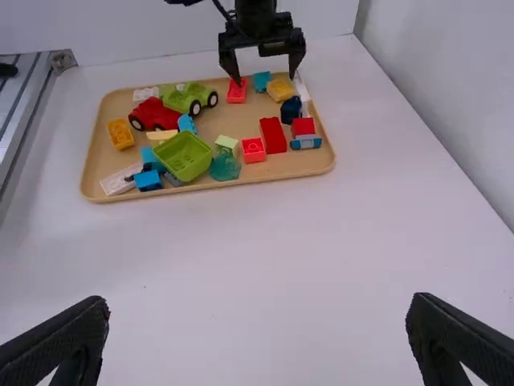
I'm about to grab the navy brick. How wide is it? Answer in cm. 3.4
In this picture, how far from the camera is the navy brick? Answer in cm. 51.5
